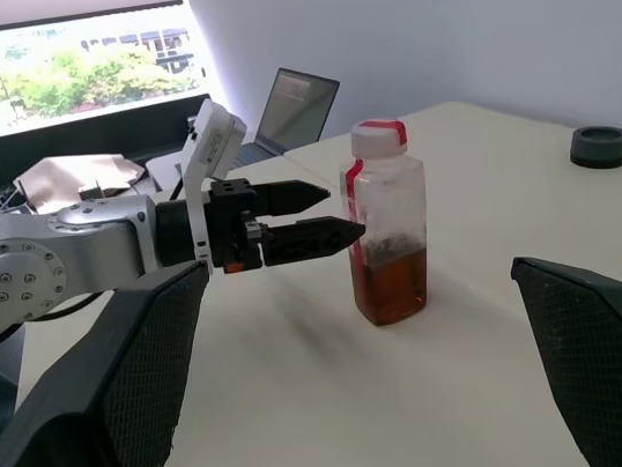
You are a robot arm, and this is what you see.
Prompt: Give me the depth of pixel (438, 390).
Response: Its depth is about 31.6 centimetres.

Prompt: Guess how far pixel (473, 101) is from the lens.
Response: That's 87.0 centimetres.

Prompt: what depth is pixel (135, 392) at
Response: About 6.6 centimetres from the camera.

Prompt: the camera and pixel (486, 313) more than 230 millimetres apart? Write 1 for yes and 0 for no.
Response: 1

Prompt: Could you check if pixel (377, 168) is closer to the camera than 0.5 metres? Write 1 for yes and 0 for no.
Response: 1

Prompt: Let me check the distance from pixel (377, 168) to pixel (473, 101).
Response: It comes to 64.7 centimetres.

